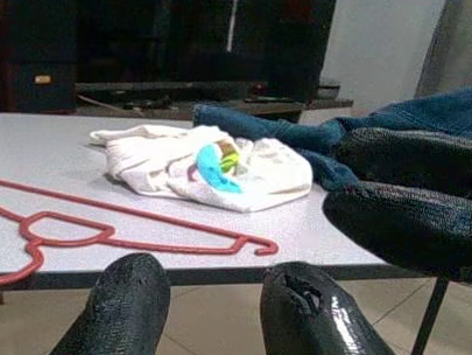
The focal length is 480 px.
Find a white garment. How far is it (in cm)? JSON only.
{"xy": [148, 155], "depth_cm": 57.4}
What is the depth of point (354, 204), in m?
0.166
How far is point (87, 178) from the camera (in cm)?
60.7
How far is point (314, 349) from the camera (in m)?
0.069
